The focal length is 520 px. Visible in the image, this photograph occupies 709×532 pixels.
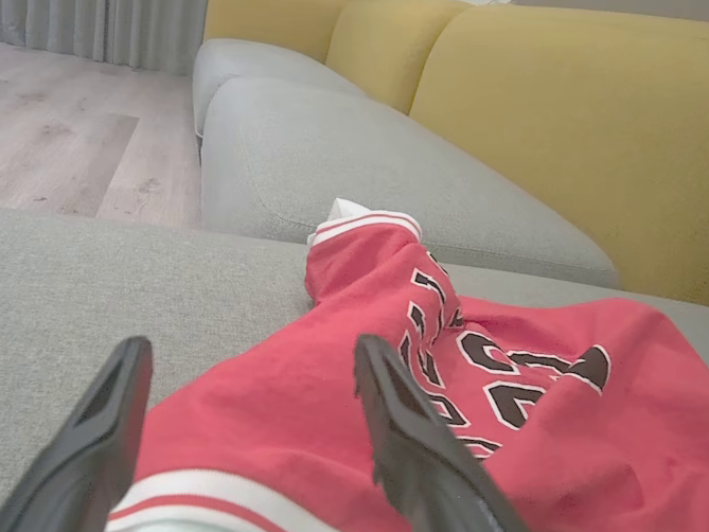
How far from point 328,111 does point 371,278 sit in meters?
0.94

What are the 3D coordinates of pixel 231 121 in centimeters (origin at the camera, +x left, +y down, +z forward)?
(25.9, -30.7, 109.4)

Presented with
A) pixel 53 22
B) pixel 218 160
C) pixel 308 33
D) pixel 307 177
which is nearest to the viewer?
pixel 307 177

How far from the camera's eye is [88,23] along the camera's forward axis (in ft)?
10.25

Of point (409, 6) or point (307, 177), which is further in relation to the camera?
point (409, 6)

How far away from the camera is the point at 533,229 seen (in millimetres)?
788

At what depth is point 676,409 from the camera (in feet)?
0.96

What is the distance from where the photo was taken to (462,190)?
2.716 ft

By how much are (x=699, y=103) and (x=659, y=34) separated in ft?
0.61

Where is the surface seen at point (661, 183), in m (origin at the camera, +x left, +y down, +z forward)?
(-0.433, -0.115, 0.839)

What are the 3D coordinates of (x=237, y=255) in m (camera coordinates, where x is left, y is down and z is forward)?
(0.090, -0.008, 0.397)

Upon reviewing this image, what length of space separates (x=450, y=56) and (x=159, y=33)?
2495 millimetres

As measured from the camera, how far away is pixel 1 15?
9.690ft

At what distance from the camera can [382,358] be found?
9.9 cm

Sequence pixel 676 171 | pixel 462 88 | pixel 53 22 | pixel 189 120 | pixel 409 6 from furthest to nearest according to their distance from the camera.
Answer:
pixel 53 22 > pixel 189 120 > pixel 409 6 > pixel 462 88 > pixel 676 171

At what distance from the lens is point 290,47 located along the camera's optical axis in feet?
8.80

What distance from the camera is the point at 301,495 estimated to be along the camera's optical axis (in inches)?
6.63

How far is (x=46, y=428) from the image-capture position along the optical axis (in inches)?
7.64

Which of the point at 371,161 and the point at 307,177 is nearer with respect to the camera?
the point at 307,177

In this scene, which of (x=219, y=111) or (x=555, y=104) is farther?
(x=219, y=111)

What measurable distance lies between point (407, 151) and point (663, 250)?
41.3 centimetres

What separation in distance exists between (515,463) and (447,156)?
2.886 feet

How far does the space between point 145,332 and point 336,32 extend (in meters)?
2.63
